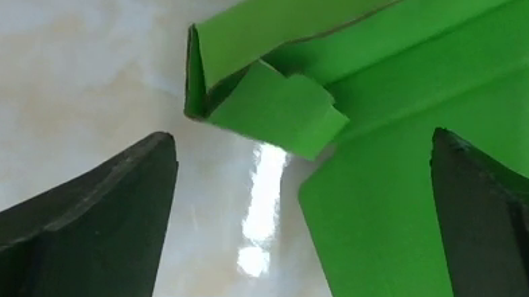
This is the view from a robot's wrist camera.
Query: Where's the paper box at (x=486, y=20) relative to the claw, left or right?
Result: I'm going with right.
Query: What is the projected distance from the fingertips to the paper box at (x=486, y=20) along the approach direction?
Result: Around 2.1 inches forward.
